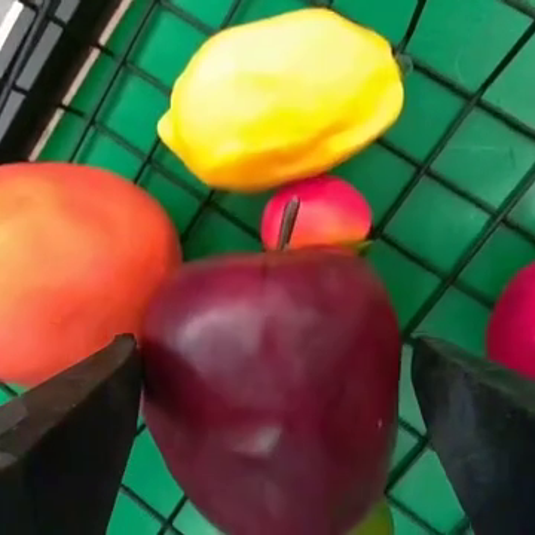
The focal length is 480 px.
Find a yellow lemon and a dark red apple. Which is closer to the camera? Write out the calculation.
Yellow lemon: pixel (284, 92), depth: about 12.1 cm
Dark red apple: pixel (269, 373), depth: about 8.8 cm
Compare the depths: 8.8 < 12.1
Closer to the camera: dark red apple
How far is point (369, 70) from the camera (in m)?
0.120
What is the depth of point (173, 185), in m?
0.184
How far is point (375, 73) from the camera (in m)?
0.121
